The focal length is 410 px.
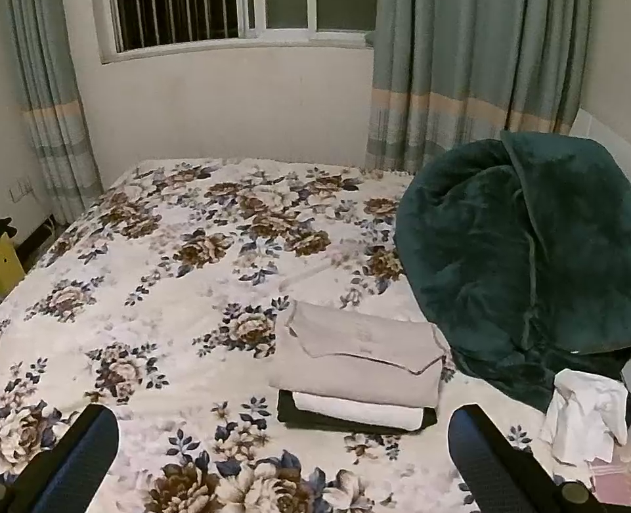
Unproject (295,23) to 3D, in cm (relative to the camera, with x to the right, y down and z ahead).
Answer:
(-6.6, -106.1, 161.1)

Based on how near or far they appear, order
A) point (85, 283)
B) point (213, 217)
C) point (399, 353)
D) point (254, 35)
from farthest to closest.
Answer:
point (254, 35) → point (213, 217) → point (85, 283) → point (399, 353)

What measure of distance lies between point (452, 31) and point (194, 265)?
129.7 cm

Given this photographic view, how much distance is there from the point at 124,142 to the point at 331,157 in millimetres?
1116

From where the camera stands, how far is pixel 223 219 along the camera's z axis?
131.3 centimetres

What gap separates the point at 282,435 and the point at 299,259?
54.8 cm

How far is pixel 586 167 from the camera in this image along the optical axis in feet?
2.998

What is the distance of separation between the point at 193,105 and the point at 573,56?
173.1cm

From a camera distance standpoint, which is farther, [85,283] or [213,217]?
[213,217]

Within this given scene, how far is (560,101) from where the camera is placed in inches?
54.76

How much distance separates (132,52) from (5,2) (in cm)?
80.6

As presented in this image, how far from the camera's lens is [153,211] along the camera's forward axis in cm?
137.2

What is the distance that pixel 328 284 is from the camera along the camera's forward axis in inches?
42.43

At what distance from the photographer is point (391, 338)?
75.0 cm

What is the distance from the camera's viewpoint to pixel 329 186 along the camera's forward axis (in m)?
1.482

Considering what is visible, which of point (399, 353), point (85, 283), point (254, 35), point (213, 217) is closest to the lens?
point (399, 353)

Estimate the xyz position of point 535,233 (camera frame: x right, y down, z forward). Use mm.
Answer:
(580, -68, 949)

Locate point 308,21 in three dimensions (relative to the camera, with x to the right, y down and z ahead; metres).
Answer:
(-0.010, -1.050, 1.580)

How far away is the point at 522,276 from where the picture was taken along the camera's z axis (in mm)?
885

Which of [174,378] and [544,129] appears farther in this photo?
[544,129]

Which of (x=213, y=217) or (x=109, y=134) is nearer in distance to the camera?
(x=213, y=217)

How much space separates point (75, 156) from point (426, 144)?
1800 mm

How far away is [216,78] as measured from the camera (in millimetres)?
1708
